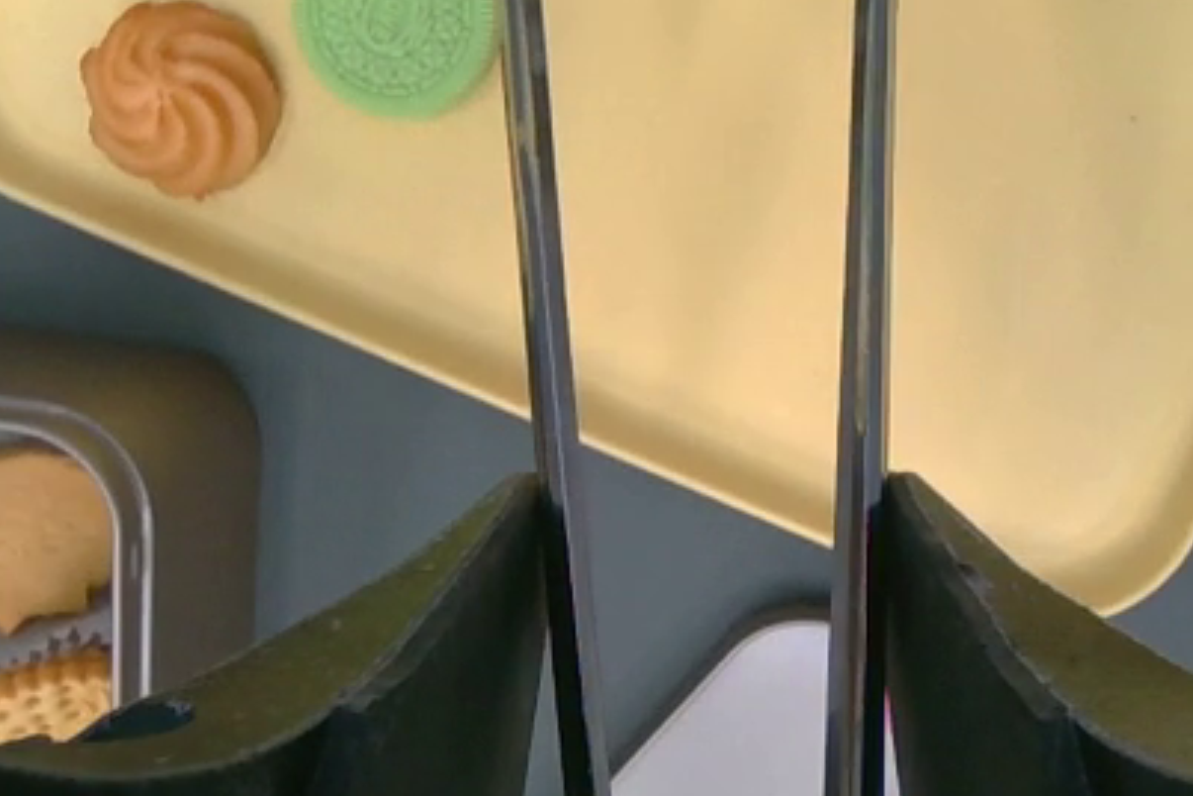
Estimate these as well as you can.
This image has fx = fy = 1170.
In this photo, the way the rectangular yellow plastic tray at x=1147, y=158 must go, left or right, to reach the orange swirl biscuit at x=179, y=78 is left.
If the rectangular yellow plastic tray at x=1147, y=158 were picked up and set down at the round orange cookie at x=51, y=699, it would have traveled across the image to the left.
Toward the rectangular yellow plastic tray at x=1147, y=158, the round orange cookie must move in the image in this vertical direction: up.
